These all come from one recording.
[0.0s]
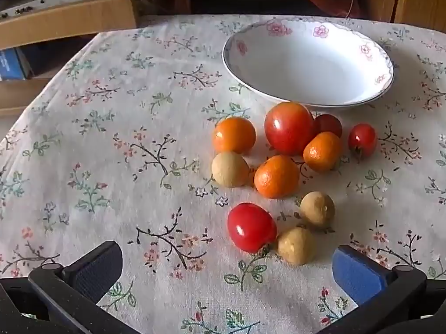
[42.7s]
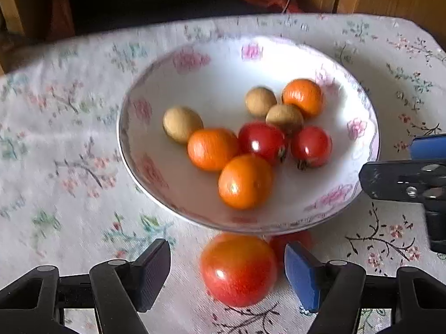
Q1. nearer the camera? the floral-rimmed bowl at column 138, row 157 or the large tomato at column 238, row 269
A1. The large tomato

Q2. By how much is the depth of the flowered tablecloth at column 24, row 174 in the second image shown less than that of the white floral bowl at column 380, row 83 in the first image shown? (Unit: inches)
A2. 3.2 inches

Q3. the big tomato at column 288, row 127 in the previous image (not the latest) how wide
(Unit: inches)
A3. 1.6 inches

